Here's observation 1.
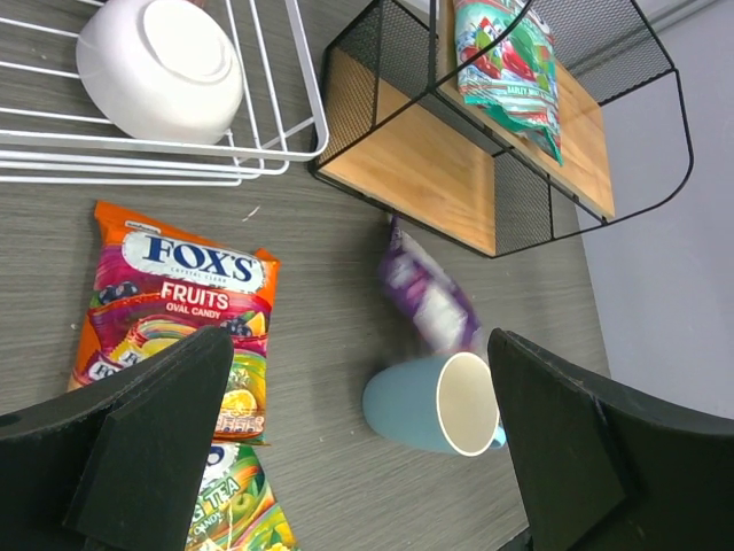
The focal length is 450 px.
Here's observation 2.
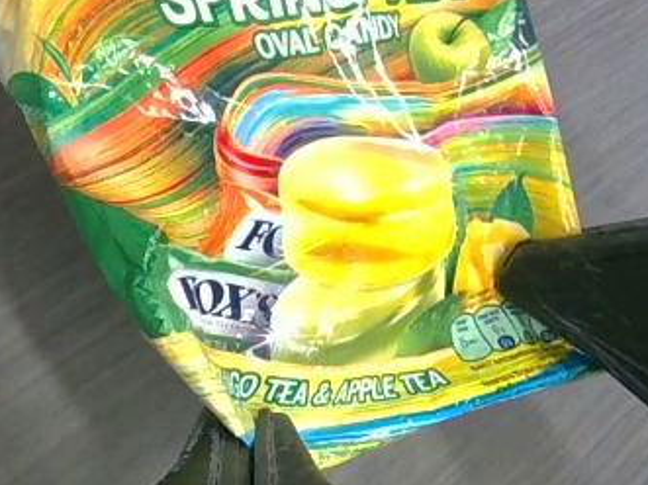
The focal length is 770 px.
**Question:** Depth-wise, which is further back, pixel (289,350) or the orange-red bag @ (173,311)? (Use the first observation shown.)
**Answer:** Pixel (289,350)

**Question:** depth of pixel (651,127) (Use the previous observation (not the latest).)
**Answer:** 77.6 centimetres

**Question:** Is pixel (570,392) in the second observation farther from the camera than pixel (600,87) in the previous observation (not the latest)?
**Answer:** No

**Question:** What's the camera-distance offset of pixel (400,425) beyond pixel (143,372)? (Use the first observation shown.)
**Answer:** 27.7 centimetres

